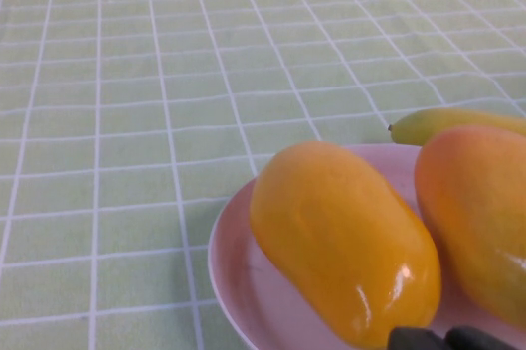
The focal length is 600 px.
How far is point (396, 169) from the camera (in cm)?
34.1
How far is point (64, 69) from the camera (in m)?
0.476
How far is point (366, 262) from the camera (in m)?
0.230
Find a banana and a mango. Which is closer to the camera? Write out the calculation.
Banana: pixel (417, 127), depth: about 35.1 cm
Mango: pixel (330, 222), depth: about 24.4 cm
Comparison: 24.4 < 35.1
Closer to the camera: mango
